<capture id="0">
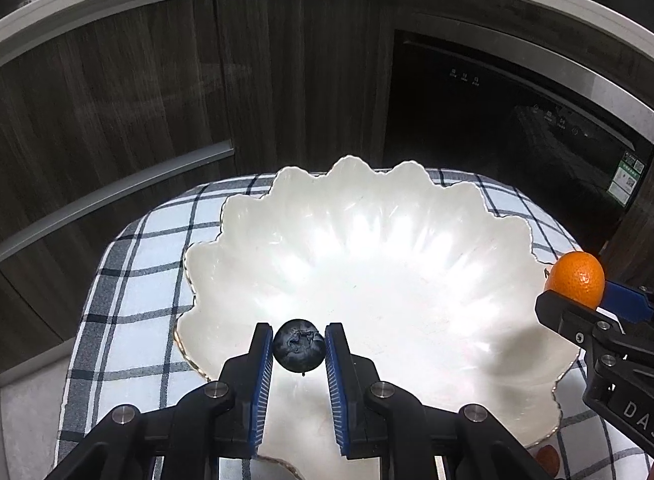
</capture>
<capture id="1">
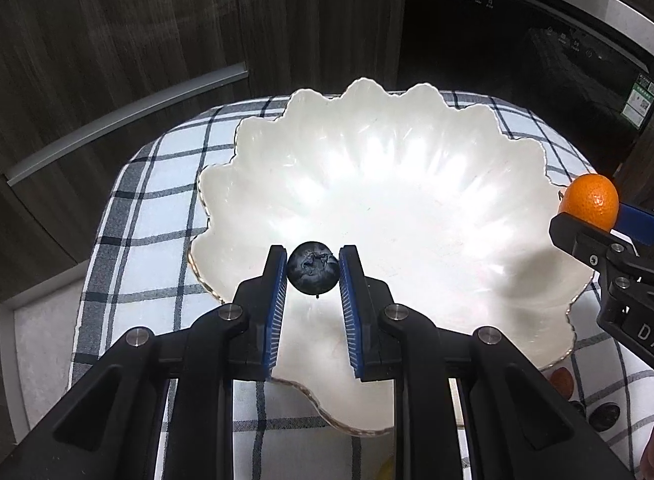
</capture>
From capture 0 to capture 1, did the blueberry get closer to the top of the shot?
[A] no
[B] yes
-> B
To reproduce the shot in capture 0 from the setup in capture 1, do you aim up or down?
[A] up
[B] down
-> A
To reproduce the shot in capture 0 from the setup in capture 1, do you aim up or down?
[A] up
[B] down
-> A
